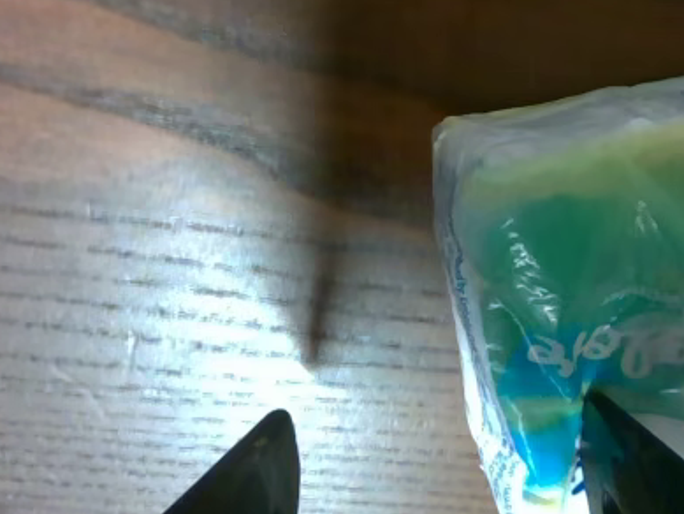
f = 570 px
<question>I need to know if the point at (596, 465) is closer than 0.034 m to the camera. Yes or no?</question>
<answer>no</answer>
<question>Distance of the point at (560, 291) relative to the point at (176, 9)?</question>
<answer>0.069 m</answer>
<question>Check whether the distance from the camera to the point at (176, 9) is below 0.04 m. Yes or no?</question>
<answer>no</answer>
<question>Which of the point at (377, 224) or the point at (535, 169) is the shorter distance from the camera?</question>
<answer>the point at (535, 169)</answer>
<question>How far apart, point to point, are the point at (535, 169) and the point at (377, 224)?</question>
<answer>0.034 m</answer>
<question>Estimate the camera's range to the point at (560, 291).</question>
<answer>0.074 m</answer>
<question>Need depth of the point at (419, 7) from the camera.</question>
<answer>0.084 m</answer>
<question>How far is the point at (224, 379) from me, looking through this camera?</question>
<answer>0.113 m</answer>
